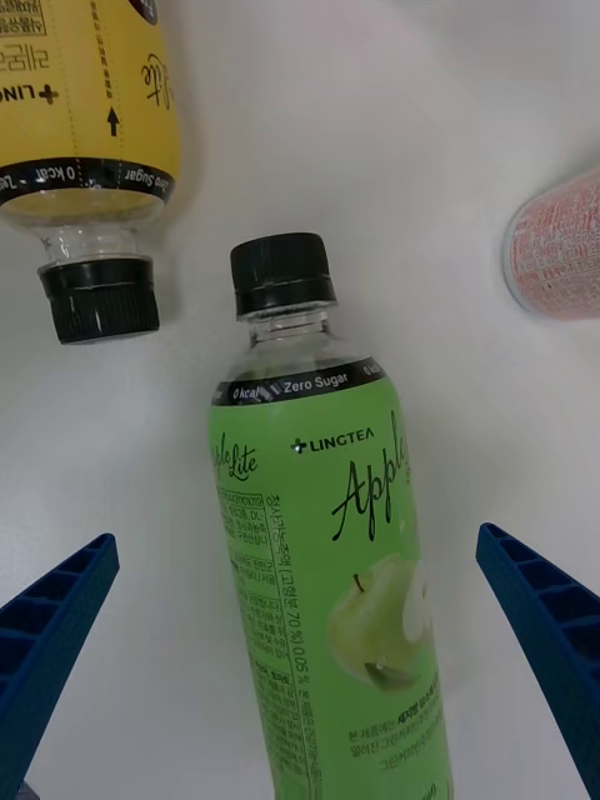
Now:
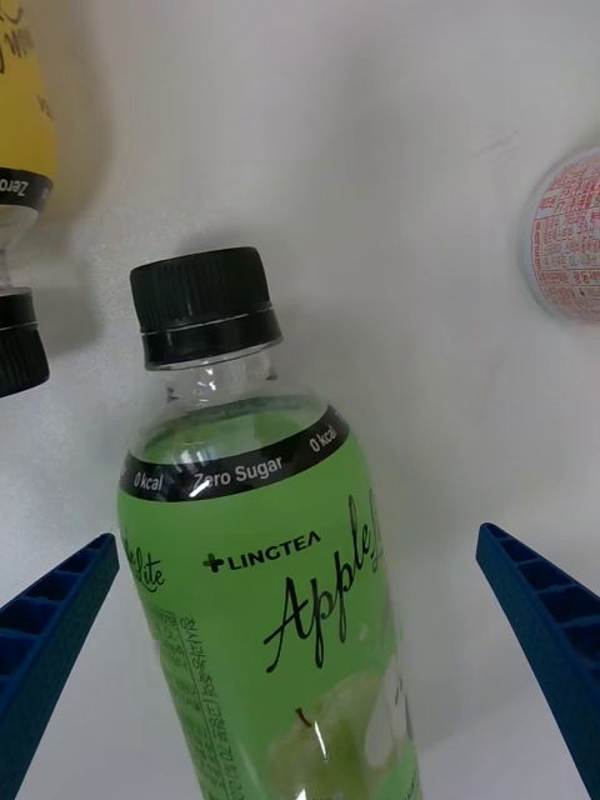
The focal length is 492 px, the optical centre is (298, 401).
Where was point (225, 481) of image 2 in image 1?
[308, 387]
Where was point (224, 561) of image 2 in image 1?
[307, 444]
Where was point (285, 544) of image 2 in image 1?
[350, 434]
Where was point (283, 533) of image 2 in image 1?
[348, 426]
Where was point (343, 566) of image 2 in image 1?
[388, 461]
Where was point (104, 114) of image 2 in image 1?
[199, 150]
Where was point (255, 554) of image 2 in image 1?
[329, 440]
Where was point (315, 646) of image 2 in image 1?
[369, 522]
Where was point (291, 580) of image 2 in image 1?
[354, 463]
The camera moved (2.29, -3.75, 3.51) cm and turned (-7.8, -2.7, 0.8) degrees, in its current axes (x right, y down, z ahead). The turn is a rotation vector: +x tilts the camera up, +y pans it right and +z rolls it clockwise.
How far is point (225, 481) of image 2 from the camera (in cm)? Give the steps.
In image 1: (308, 387)
Lens distortion: small
Without the rotation = (308, 387) rotated by (7.8, 2.7, -0.8) degrees = (331, 319)
Parallax in y = 319 − 481 = -162 px
Pixels from centre = 319 − 401 = -82 px
Depth = (focal length × move down − pixels from centre × move ahead) ÷ parallax = (492 × (-3.75) − (-82) × 3.51) ÷ (-162) = (-1845 − (-287.82)) ÷ (-162) = -1557.18 ÷ (-162) = 9.6 cm
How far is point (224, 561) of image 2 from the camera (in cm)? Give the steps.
In image 1: (307, 444)
Lens distortion: small
Without the rotation = (307, 444) rotated by (7.8, 2.7, -0.8) degrees = (330, 377)
Parallax in y = 377 − 561 = -184 px
Pixels from centre = 377 − 401 = -24 px
Depth = (focal length × move down − pixels from centre × move ahead) ÷ parallax = (492 × (-3.75) − (-24) × 3.51) ÷ (-184) = (-1845 − (-84.24)) ÷ (-184) = -1760.76 ÷ (-184) = 9.6 cm
